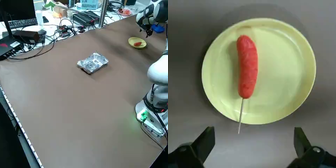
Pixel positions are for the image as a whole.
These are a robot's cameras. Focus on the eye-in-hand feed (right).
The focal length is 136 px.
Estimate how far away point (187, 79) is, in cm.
21.9
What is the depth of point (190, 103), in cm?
24.0
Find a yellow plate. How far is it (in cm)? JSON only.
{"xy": [290, 70], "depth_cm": 23.6}
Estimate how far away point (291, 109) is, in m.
0.255
